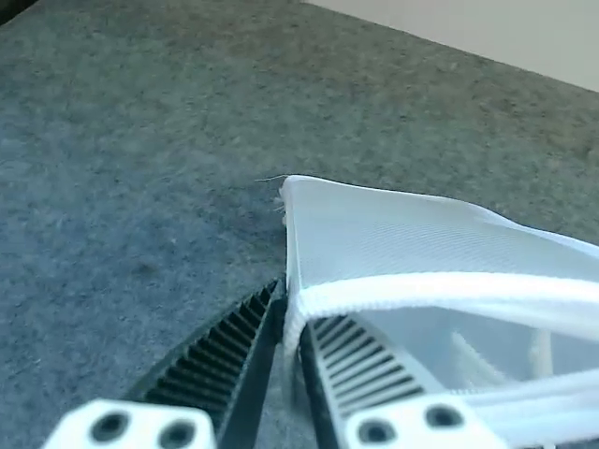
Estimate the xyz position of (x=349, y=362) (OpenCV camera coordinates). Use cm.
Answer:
(1.2, 3.4, 9.7)

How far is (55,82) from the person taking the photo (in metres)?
0.412

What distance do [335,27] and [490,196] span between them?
0.269 m

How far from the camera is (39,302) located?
0.287 m

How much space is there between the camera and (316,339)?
0.348 feet

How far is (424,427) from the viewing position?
0.236 feet

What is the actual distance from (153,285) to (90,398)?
78 millimetres

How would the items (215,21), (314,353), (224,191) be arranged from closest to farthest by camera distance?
(314,353), (224,191), (215,21)

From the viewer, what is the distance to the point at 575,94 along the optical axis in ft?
1.480

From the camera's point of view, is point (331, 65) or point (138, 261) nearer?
point (138, 261)

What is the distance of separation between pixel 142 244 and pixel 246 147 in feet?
0.410

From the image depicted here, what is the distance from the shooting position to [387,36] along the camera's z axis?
490mm

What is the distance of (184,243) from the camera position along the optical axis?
32.0 cm

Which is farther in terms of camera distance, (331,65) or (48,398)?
(331,65)

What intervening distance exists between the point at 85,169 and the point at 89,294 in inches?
4.53

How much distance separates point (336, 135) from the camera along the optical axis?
1.297 feet

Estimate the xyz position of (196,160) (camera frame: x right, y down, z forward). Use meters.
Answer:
(-0.089, -0.046, 0.367)

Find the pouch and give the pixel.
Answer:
(421, 244)
